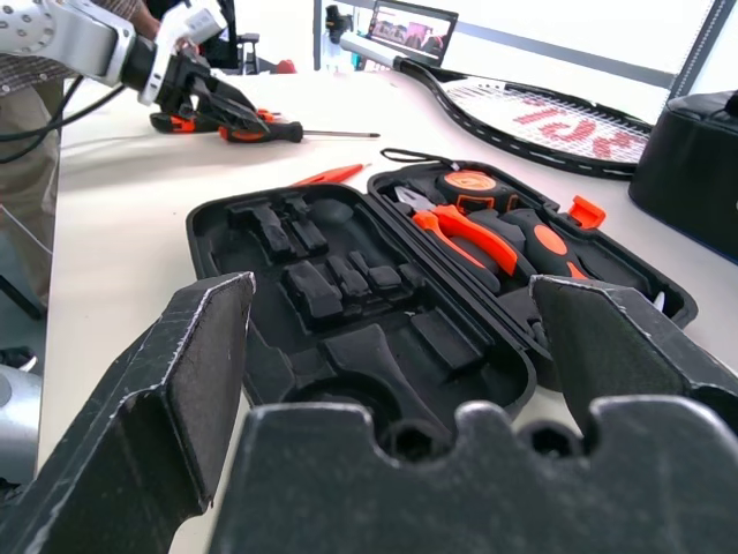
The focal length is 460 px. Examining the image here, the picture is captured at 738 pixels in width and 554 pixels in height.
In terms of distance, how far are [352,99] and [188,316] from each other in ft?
2.178

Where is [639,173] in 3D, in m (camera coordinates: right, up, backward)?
(0.284, 0.104, -0.466)

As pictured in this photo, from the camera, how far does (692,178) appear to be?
0.414m

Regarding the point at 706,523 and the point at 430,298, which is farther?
the point at 430,298

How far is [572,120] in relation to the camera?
661 mm

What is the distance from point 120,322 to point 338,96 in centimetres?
52.0

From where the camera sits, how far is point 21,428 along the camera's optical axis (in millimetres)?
366

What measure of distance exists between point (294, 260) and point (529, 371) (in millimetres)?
177

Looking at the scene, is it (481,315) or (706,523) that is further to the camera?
(481,315)

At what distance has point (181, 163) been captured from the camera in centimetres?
45.6

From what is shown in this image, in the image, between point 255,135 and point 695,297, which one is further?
point 255,135

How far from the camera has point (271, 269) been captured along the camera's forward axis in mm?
320

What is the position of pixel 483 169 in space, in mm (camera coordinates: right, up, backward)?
(115, 102, -436)

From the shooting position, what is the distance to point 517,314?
0.275 meters

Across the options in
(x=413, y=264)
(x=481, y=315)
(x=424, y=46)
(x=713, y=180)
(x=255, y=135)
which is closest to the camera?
(x=481, y=315)

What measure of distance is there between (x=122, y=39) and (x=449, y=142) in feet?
1.194

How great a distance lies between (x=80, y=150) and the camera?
46.0cm

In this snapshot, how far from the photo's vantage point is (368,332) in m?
0.252

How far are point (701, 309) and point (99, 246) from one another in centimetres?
45.6

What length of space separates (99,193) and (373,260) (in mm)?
256

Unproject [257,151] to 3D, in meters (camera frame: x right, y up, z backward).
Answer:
(-0.117, 0.135, -0.498)

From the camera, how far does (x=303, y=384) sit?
0.227 m

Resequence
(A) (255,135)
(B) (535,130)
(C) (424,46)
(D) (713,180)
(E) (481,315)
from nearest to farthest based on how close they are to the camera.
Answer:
(E) (481,315), (D) (713,180), (A) (255,135), (B) (535,130), (C) (424,46)
